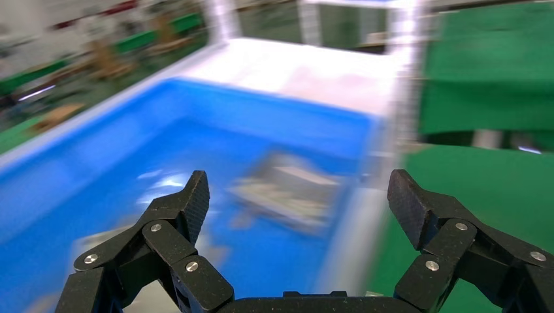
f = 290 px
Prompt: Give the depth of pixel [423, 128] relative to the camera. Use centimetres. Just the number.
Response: 142.3

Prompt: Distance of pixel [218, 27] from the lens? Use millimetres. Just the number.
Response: 775

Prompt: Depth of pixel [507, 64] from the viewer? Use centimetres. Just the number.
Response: 129.7

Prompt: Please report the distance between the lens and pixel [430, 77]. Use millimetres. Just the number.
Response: 1313

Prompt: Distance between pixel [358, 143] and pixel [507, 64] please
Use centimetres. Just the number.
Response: 138.5

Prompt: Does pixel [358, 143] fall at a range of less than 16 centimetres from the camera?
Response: No

